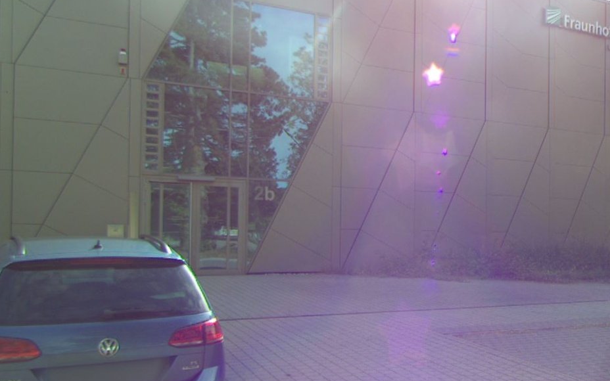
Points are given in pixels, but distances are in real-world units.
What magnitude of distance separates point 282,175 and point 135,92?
4258 millimetres

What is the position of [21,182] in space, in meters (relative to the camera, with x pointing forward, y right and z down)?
(17.11, -6.55, -0.14)

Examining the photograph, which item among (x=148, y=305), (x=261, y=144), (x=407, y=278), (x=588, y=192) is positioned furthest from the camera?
(x=261, y=144)

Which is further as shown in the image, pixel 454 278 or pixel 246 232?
pixel 246 232

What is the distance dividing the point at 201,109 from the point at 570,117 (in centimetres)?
2284

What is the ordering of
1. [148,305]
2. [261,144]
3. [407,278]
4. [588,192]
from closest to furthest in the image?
[148,305] < [407,278] < [588,192] < [261,144]

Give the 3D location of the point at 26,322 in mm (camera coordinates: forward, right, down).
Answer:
(4074, -1554, 739)

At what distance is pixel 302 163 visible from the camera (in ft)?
63.4

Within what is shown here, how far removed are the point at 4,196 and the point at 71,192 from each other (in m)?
1.38

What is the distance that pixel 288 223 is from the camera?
1907cm

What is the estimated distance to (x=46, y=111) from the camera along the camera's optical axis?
17.3 metres

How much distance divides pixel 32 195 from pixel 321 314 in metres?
9.37

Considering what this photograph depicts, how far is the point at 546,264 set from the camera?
18.4 metres

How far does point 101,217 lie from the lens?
17.5m

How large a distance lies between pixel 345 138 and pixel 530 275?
22.2 ft

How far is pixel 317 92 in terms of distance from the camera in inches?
771

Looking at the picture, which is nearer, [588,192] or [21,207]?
[21,207]

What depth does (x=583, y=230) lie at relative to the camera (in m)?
22.7

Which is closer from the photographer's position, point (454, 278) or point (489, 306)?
point (489, 306)

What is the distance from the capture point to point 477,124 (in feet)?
70.0

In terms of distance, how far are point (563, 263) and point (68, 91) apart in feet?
46.4

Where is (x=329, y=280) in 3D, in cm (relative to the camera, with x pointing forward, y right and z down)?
(1590, 64, 210)

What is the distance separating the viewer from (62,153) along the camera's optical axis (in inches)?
684
